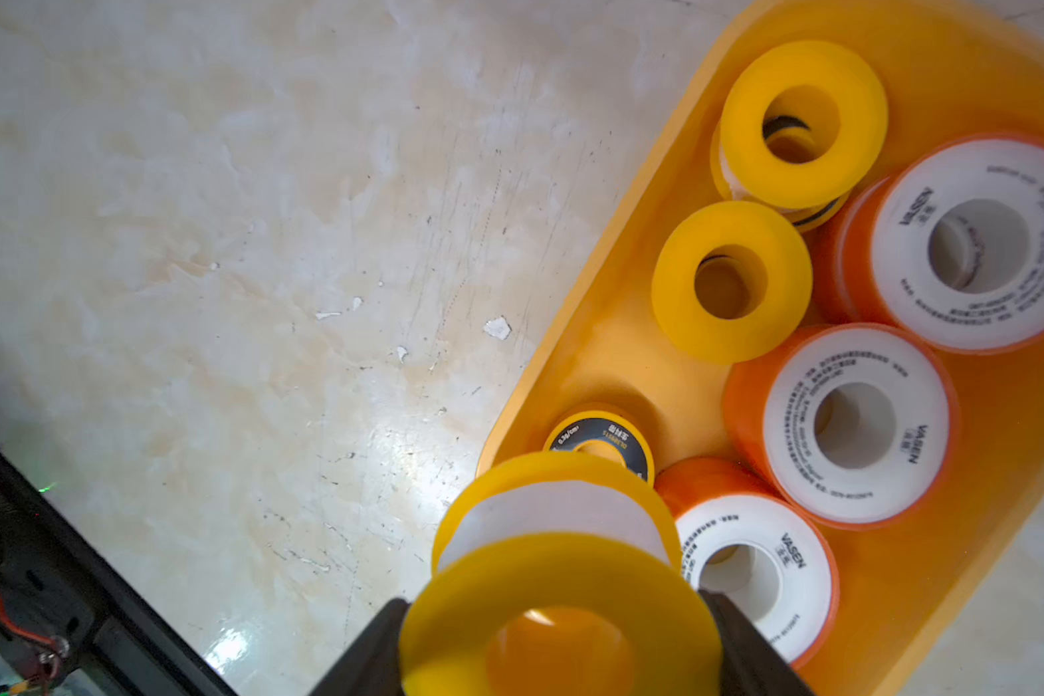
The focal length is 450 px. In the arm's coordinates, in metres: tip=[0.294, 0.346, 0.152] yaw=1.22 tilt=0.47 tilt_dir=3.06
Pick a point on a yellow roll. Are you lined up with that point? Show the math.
Yellow roll: pixel (807, 80)
Where the gripper would land: (559, 622)
Offset right in the image ~ 0.082 m
Offset up in the image ~ 0.152 m
Image right, in the arm's axes = (cos(yaw), sin(yaw)) = (cos(1.22), sin(1.22)) = (0.344, 0.939)
Image up, in the arm's axes = (-sin(yaw), cos(yaw)) = (-0.939, 0.344)
Move = offset right * image right + offset up * image up = 0.082 * (0.344, 0.939) + 0.152 * (-0.939, 0.344) = (-0.115, 0.129) m
New position = tip + move = (0.294, 0.346) + (-0.115, 0.129) = (0.179, 0.475) m
Length of the move = sqrt((-0.115)**2 + 0.129**2) = 0.173 m
Lined up (within 0.02 m)? 0.173 >= 0.02, so no
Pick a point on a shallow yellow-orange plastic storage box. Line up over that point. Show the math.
Shallow yellow-orange plastic storage box: pixel (971, 77)
Where the gripper would land: (559, 622)
Offset right in the image ~ 0.132 m
Offset up in the image ~ 0.145 m
Image right, in the arm's axes = (cos(yaw), sin(yaw)) = (cos(1.22), sin(1.22)) = (0.344, 0.939)
Image up, in the arm's axes = (-sin(yaw), cos(yaw)) = (-0.939, 0.344)
Move = offset right * image right + offset up * image up = 0.132 * (0.344, 0.939) + 0.145 * (-0.939, 0.344) = (-0.091, 0.174) m
New position = tip + move = (0.294, 0.346) + (-0.091, 0.174) = (0.203, 0.520) m
Length of the move = sqrt((-0.091)**2 + 0.174**2) = 0.196 m
Lined up to begin with (within 0.02 m)? 0.196 >= 0.02, so no
